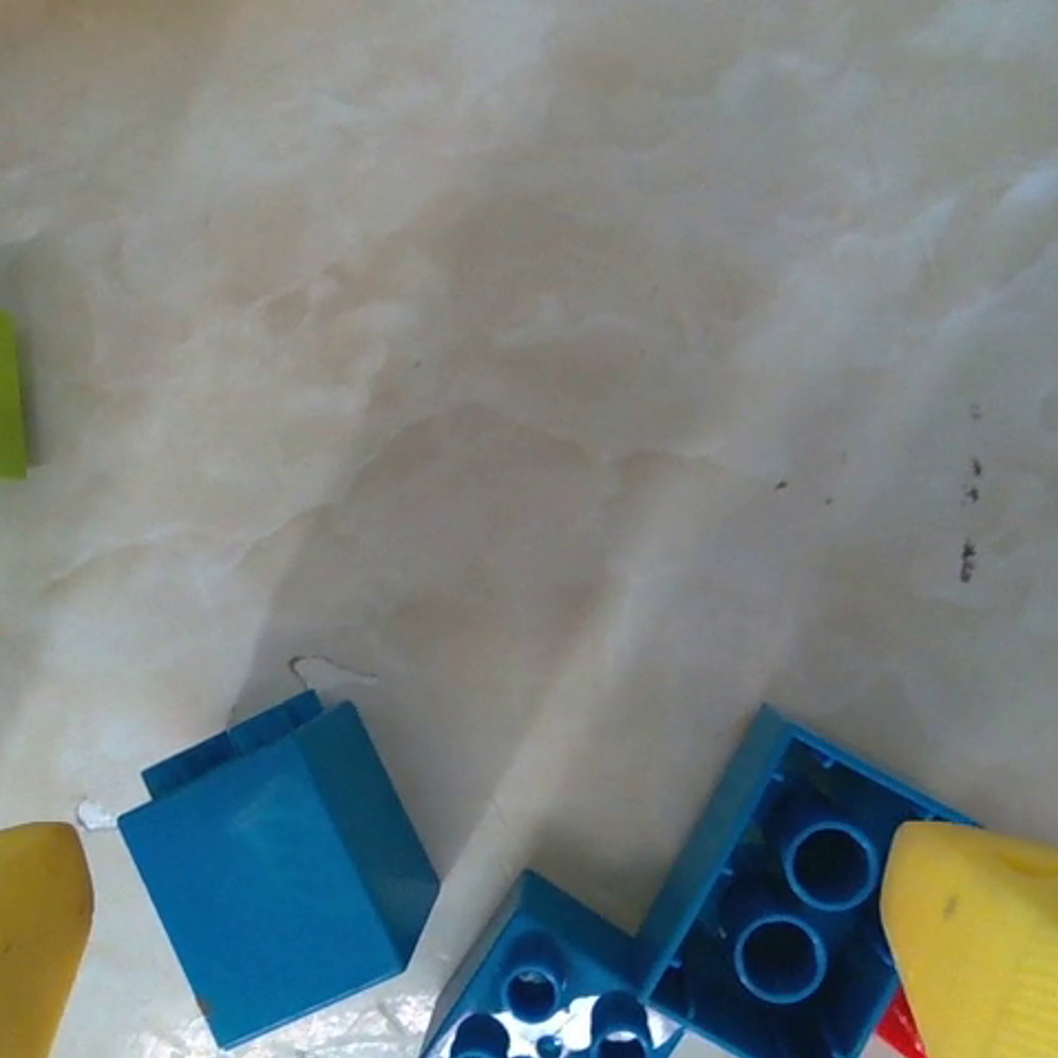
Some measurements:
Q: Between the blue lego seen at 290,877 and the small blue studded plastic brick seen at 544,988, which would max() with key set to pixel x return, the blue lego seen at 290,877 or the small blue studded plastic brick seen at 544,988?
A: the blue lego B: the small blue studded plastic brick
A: B: the small blue studded plastic brick
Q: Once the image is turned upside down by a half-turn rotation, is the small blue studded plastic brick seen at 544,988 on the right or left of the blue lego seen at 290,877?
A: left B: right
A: A: left
